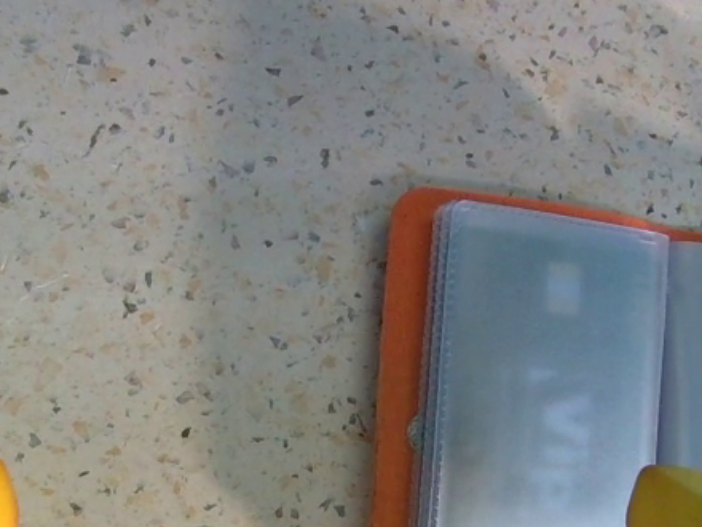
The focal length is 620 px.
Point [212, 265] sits 13 centimetres from the camera.
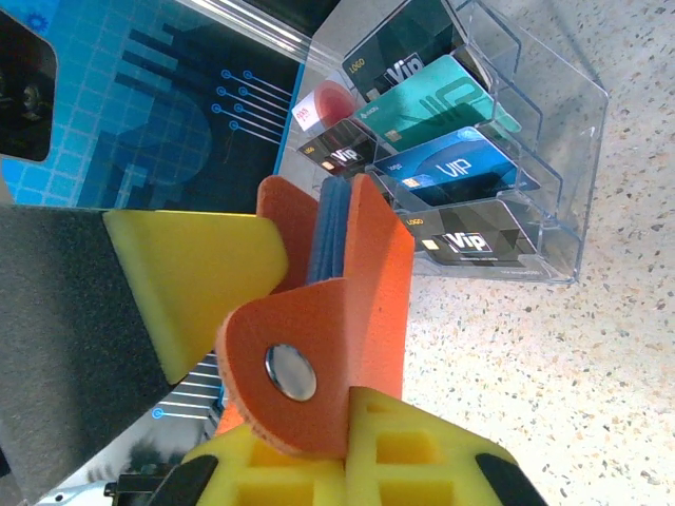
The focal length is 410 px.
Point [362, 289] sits 11 centimetres from the camera.
